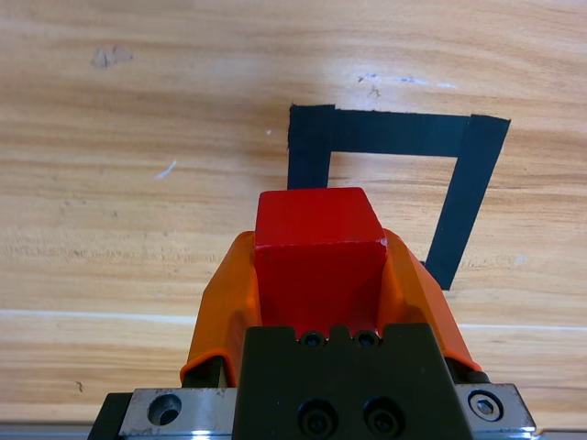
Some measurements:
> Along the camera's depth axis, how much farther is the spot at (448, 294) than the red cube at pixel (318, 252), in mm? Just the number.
108
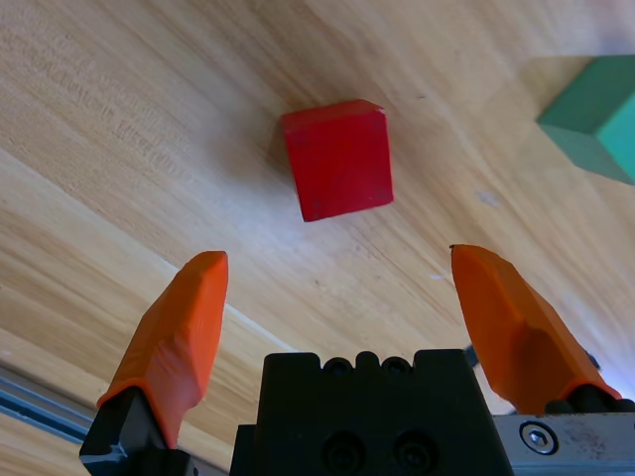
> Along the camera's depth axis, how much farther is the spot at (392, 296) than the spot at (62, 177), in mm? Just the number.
53
